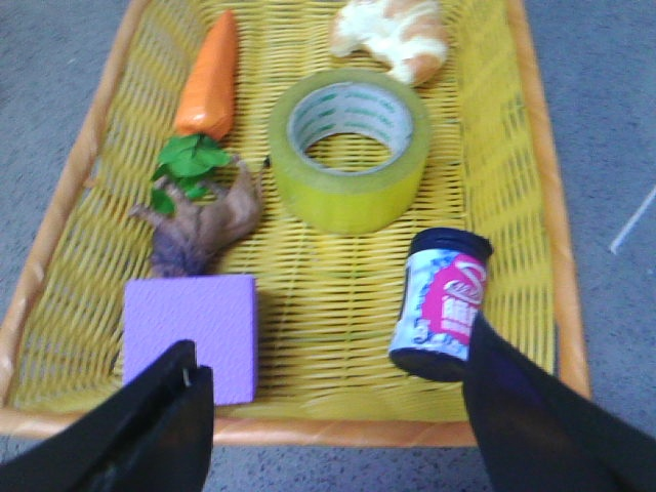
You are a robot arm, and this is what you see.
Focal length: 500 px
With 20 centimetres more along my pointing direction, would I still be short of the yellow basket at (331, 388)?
no
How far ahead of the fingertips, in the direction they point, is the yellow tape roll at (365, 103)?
around 28.1 centimetres
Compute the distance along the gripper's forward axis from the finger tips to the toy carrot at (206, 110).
around 27.5 centimetres
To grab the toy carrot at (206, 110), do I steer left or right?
left
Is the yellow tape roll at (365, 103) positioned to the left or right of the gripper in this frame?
right
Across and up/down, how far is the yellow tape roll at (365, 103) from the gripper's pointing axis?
right by 2.5 centimetres, up by 3.1 centimetres
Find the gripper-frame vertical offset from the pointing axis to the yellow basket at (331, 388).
down by 11.5 centimetres
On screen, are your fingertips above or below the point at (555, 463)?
above
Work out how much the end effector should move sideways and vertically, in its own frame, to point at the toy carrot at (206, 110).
left by 9.0 centimetres, up by 2.6 centimetres
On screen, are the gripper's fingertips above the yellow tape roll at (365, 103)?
no
